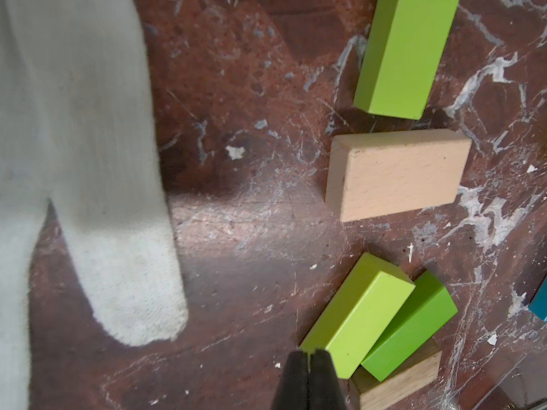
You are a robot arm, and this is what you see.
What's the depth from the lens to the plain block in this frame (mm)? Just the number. 128
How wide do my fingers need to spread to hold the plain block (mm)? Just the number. 32
